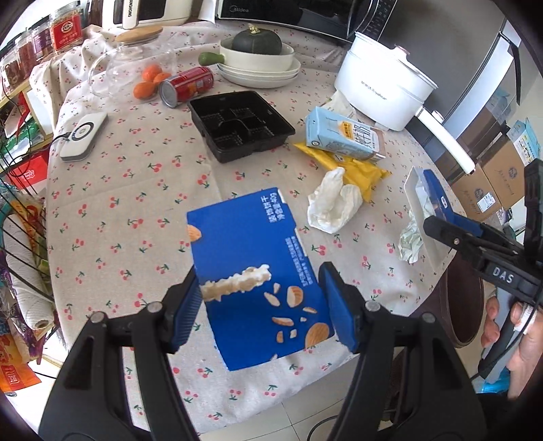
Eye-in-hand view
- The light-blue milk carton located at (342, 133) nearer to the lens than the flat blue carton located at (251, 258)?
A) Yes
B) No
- B
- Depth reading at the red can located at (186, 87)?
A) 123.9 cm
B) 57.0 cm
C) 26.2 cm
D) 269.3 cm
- C
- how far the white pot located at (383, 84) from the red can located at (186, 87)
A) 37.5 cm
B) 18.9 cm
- A
